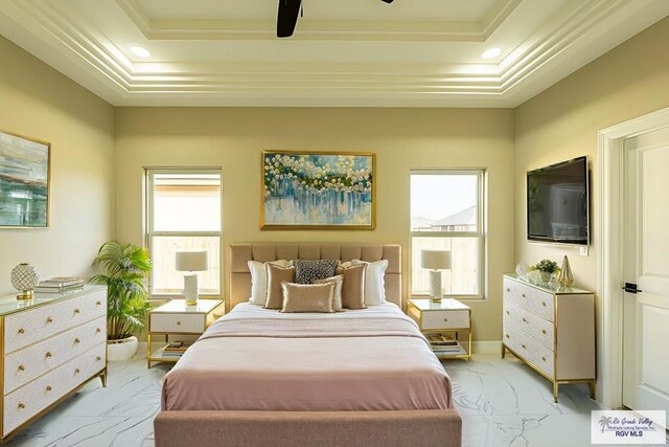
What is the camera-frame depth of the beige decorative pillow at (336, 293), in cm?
344.9
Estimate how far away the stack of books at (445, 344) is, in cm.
385.1
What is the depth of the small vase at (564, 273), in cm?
317.6
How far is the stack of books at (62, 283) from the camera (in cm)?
282.4
